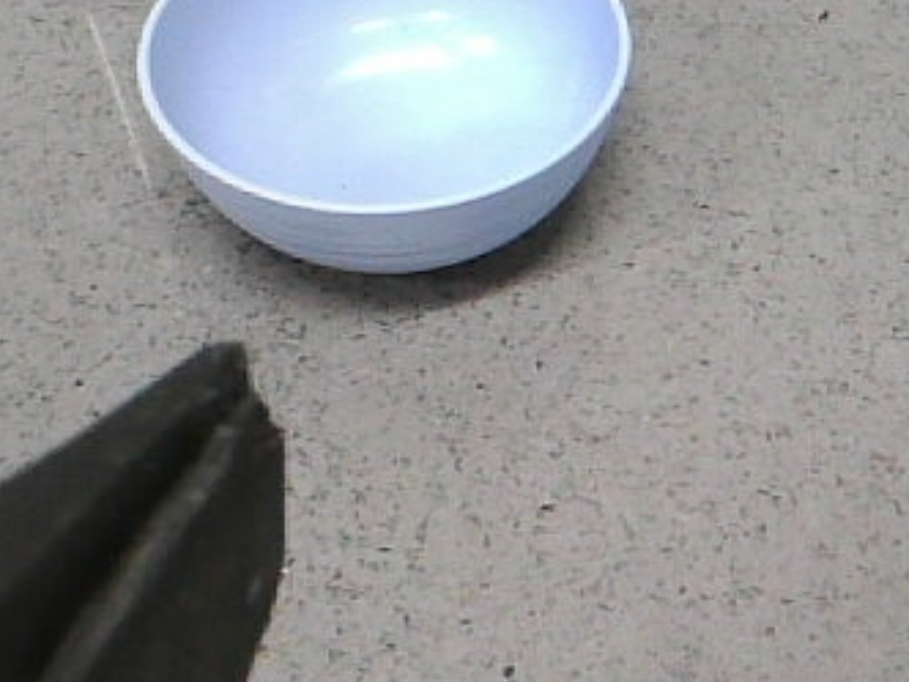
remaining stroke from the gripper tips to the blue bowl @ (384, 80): 31.1 cm.
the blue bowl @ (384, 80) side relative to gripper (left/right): Left.
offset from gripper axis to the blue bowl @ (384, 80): Left 7.9 cm / down 5.5 cm.
